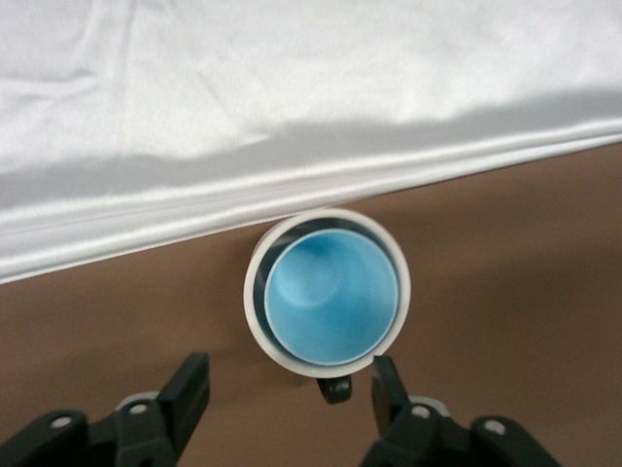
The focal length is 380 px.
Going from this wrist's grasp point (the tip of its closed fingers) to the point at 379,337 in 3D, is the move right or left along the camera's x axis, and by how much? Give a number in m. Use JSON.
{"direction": "right", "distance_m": 0.053}

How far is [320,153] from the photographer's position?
0.280 m

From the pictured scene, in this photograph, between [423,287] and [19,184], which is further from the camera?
[423,287]

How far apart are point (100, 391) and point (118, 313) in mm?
58

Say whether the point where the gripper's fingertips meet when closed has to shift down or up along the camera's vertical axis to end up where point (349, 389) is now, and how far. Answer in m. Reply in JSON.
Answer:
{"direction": "down", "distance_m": 0.049}

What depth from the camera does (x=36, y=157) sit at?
24.6 cm

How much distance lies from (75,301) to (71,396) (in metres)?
0.068

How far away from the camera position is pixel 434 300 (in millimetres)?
309

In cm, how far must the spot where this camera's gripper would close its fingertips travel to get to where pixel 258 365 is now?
13.0

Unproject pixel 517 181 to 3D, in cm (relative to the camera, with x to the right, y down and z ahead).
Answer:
(17.1, -4.7, 31.4)

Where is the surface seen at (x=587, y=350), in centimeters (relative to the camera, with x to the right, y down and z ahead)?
(24.8, 10.2, 33.8)

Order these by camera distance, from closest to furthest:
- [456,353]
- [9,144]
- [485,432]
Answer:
1. [485,432]
2. [9,144]
3. [456,353]

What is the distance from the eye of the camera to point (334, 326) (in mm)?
268

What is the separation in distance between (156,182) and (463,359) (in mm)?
279

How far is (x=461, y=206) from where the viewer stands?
12.09 inches

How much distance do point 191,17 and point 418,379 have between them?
32.4 centimetres

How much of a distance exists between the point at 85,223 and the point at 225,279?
0.102 metres

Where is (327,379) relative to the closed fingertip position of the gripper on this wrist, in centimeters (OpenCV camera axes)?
(2.0, 3.9, 10.3)

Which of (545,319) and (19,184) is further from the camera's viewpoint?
(545,319)

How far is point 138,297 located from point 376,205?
18.9cm

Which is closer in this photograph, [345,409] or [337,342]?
[337,342]

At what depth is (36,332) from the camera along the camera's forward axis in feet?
0.847

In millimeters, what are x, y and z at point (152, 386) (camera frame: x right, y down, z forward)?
(-118, 109, 273)

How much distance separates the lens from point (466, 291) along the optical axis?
1.027 feet

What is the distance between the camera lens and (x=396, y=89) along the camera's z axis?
28.8 centimetres

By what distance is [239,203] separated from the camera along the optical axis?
0.887 ft

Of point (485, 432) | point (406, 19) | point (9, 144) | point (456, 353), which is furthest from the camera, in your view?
point (456, 353)
